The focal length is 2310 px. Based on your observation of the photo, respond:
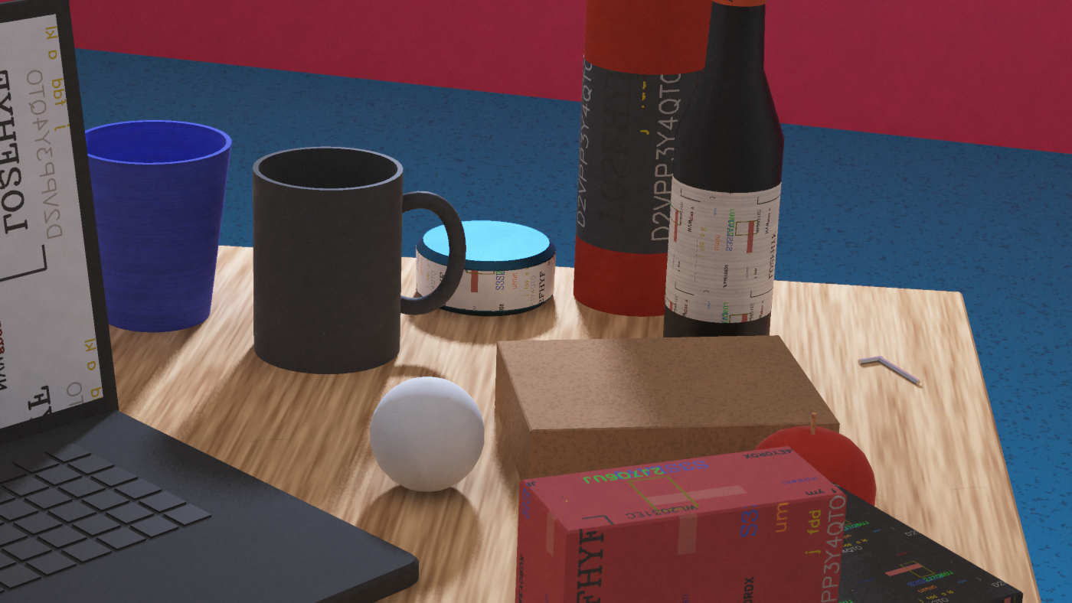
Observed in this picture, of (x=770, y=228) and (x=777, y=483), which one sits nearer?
(x=777, y=483)

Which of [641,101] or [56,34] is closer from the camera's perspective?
[56,34]

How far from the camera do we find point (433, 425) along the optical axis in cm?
111.3

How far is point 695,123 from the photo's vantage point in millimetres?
1246

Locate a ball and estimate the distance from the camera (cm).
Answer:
(427, 434), 111.2 cm

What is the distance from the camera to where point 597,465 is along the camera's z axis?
1.137 metres

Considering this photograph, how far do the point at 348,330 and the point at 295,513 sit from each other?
20.8 centimetres

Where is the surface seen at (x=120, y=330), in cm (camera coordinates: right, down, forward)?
(-24.1, 1.7, 133.8)

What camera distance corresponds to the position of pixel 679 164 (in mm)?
1258

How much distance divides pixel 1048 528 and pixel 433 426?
1872 mm

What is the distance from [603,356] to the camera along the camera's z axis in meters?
1.221

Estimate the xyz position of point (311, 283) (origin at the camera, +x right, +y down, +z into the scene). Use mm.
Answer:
(-123, -10, 1267)

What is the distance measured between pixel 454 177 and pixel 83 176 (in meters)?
2.974

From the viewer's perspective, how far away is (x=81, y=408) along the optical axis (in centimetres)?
118.2

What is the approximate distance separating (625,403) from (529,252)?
0.244m

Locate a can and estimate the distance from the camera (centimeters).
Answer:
[491,268], 136.7 centimeters

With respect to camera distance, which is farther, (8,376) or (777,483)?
(8,376)

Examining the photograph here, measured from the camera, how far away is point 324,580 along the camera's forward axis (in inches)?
40.35

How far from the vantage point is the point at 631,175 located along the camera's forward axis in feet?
4.463
